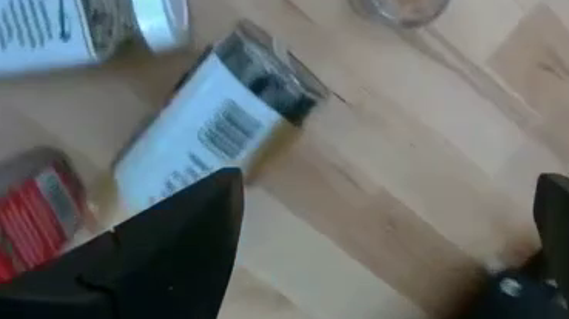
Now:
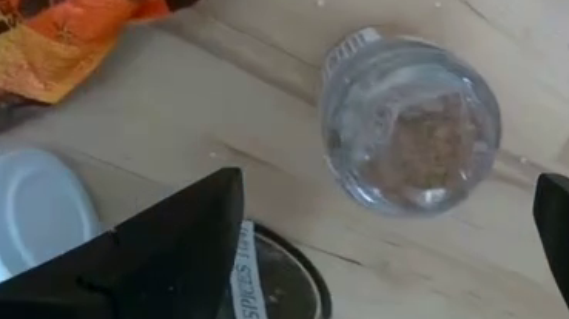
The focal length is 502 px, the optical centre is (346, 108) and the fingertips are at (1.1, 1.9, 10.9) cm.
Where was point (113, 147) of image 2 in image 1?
out of view
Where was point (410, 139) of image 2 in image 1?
out of view
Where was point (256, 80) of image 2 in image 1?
out of view
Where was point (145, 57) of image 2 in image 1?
out of view
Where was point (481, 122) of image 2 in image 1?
out of view
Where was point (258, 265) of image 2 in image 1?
[290, 62]
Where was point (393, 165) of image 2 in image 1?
out of view
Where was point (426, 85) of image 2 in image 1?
out of view
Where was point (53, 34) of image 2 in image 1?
out of view
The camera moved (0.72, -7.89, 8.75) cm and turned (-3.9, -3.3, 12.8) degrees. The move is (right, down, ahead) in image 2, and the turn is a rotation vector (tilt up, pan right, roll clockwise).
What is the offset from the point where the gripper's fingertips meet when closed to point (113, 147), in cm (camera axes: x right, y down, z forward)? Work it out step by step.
Match in image 1: out of view, so can't triangulate
Depth by eye ≈ 15.8 cm
Right of the camera = (x − centre x) × depth / focal length = (113 − 346) × 15.8 / 502 = -7.3 cm
Down from the camera = (y − centre y) × depth / focal length = (147 − 108) × 15.8 / 502 = 1.2 cm
Offset = (right, down, depth) − fingertips = (-7.3, 1.2, 15.8) − (1.1, 1.9, 10.9) = (-8.4, -0.7, 4.9) cm
If I closed now, would that point be between the fingertips? no
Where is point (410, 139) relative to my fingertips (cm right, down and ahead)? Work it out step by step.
Match in image 1: out of view, so can't triangulate
Depth by eye ≈ 10.5 cm
Right of the camera = (x − centre x) × depth / focal length = (410 − 346) × 10.5 / 502 = 1.3 cm
Down from the camera = (y − centre y) × depth / focal length = (139 − 108) × 10.5 / 502 = 0.6 cm
Offset = (right, down, depth) − fingertips = (1.3, 0.6, 10.5) − (1.1, 1.9, 10.9) = (0.2, -1.3, -0.4) cm
If I closed now, would that point be between the fingertips? maybe
